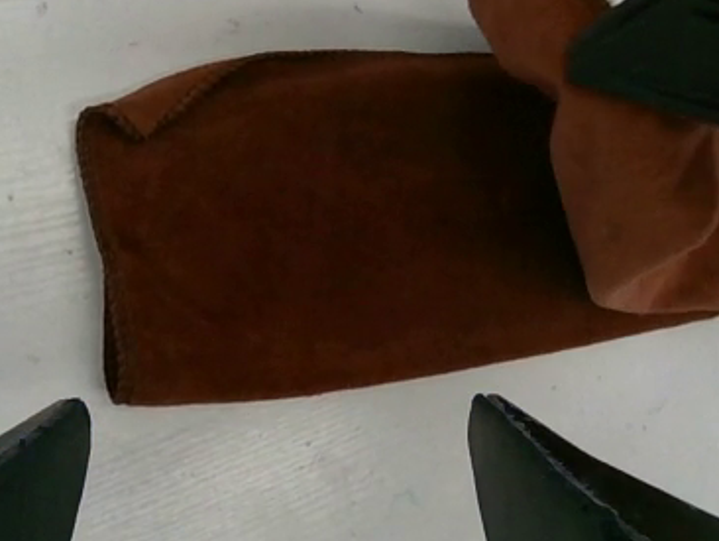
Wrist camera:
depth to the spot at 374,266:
0.328 meters
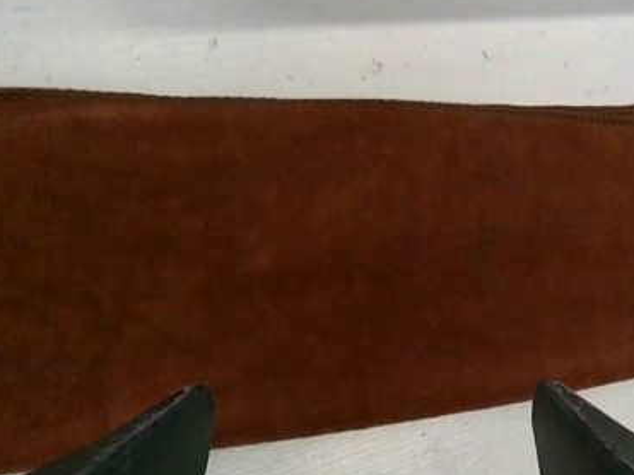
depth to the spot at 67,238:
0.267 meters
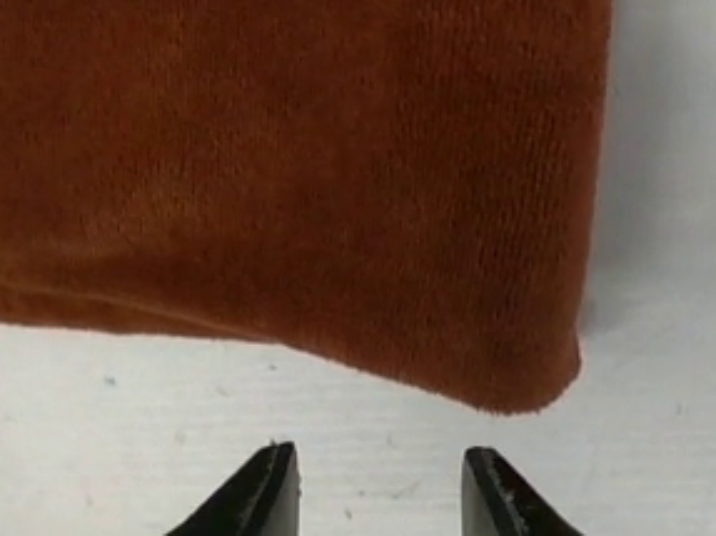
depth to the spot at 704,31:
0.161 meters
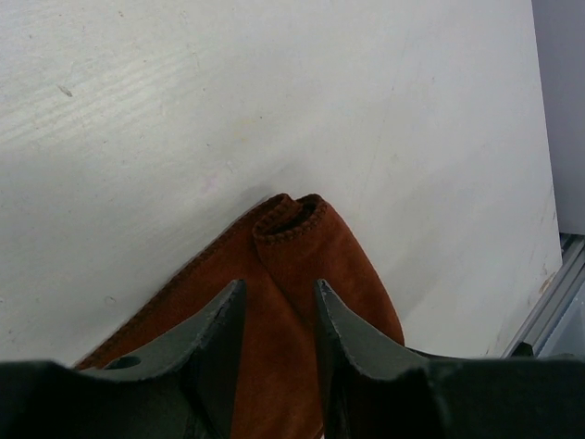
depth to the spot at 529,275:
0.437 meters
